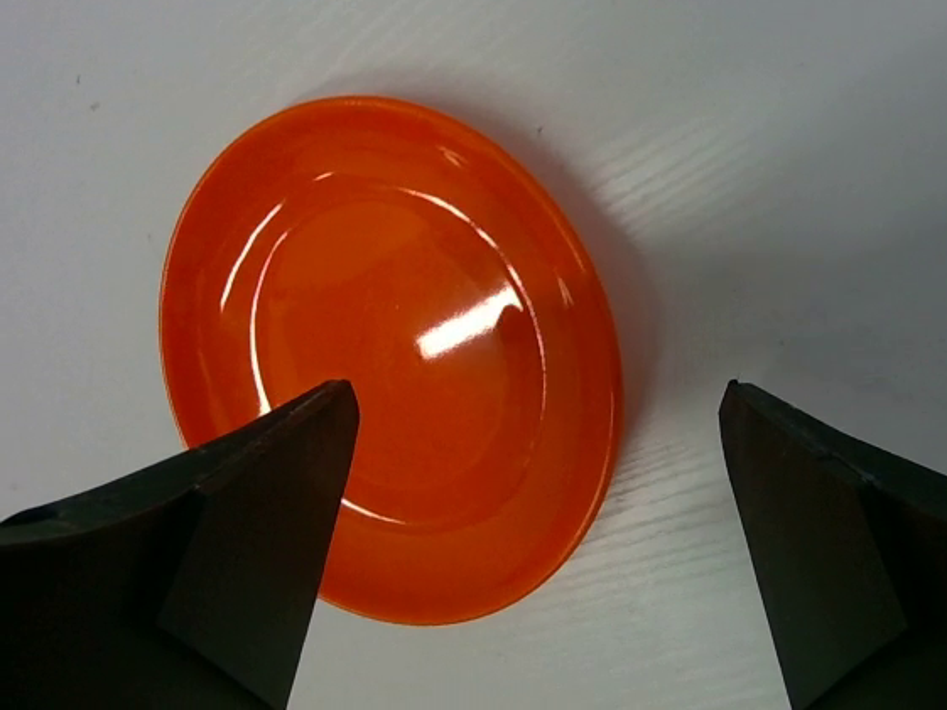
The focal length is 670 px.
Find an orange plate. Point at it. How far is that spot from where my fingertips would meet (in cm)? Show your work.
Where the fingertips would meet: at (534, 395), depth ≈ 14.9 cm
Orange plate: at (362, 242), depth ≈ 19.1 cm
Forward = object depth - fingertip depth = 19.1 - 14.9 = 4.2 cm
Right of the fingertips ≈ -5.0 cm
Down from the fingertips ≈ -3.8 cm
Straight-line distance = √(forward² + right² + down²) = √(4.2² + (-5.0)² + (-3.8)²) = 7.6 cm
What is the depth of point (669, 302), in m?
0.17
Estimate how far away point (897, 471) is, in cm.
8.9
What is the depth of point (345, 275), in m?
0.20
